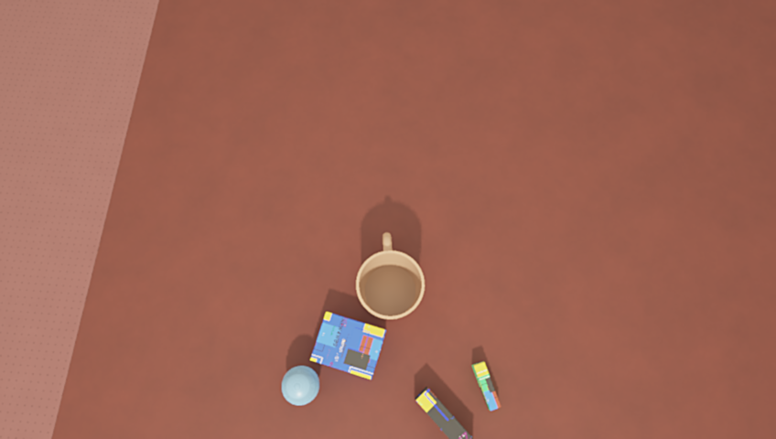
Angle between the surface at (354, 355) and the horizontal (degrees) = 0
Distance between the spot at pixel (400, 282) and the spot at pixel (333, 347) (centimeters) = 11.5
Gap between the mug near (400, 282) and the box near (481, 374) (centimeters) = 9.7
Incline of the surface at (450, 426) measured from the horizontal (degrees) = 0
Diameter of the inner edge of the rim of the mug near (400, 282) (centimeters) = 7.2
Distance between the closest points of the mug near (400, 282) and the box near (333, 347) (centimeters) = 1.2
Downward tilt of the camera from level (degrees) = 74
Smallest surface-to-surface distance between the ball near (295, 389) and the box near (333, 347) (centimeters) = 0.9
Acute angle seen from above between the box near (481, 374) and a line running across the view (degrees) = 71
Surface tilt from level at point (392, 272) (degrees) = 0
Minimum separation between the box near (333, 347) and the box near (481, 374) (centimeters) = 11.1
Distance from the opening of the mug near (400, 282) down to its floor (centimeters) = 6.0
